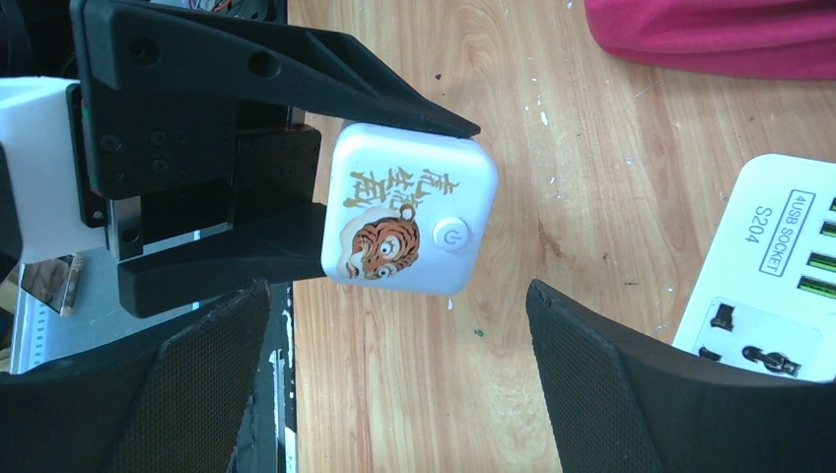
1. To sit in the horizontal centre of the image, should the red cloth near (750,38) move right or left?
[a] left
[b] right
[a]
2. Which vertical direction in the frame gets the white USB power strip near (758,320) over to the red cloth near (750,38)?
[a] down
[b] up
[b]
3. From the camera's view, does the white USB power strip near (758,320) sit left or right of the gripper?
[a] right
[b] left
[a]
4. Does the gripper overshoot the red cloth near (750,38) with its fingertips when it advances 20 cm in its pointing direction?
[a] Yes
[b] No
[a]
